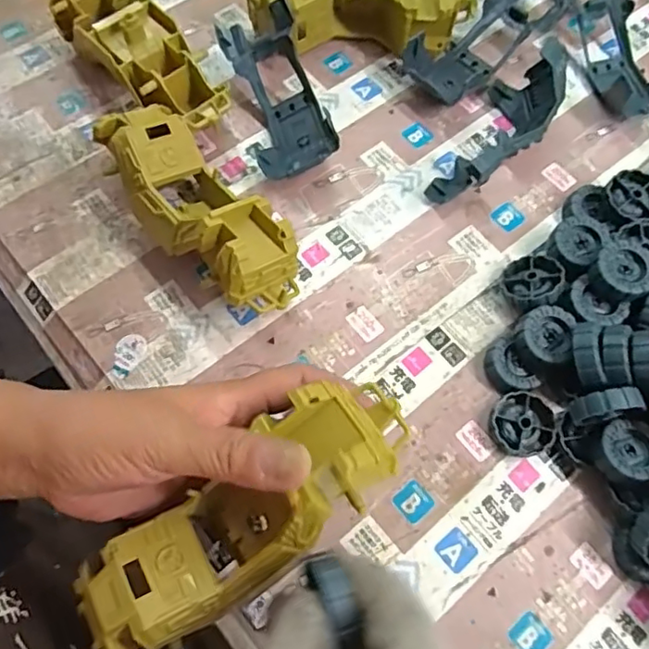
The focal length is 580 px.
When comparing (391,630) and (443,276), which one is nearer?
(391,630)

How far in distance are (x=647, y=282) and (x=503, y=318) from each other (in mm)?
89

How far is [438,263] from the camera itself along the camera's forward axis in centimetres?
40.9

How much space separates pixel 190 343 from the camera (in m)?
0.38

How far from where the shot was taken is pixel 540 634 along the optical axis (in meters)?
0.33

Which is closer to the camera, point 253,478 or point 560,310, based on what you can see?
point 253,478

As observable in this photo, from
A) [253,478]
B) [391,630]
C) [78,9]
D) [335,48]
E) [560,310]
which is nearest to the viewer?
[391,630]

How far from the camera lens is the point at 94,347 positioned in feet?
1.25

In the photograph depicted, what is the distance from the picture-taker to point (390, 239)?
416 mm

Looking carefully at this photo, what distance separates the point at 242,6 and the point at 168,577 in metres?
0.47

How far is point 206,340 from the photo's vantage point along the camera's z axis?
38.1 centimetres

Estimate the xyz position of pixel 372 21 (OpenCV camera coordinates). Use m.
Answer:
(0.041, -0.258, 0.504)

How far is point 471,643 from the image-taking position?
12.65 inches

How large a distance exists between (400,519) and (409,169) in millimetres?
252

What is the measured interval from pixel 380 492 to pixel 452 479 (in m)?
0.04

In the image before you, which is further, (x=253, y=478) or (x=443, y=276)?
(x=443, y=276)

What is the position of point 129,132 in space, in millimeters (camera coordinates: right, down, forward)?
(-124, -121, 372)

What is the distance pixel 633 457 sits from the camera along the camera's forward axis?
340mm

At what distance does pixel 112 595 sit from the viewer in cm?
25.4

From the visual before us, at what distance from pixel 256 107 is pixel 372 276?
0.17 metres

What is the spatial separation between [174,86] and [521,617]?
41.4 centimetres

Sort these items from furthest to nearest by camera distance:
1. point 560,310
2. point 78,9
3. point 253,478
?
point 78,9 → point 560,310 → point 253,478

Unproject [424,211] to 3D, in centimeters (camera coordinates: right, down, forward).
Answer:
(7.2, -8.2, 42.6)
